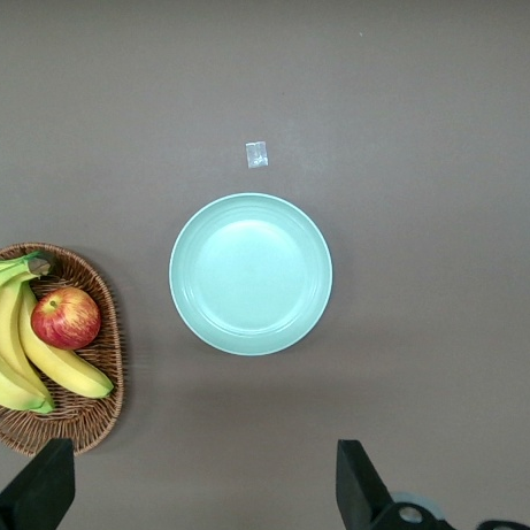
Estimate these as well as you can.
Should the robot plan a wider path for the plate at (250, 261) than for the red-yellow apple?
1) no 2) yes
2) yes

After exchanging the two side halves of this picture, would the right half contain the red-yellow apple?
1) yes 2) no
1) yes

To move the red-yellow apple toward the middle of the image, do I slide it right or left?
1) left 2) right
2) right

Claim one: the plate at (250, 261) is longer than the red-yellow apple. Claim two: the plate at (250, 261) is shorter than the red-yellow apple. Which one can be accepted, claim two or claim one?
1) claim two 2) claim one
2) claim one

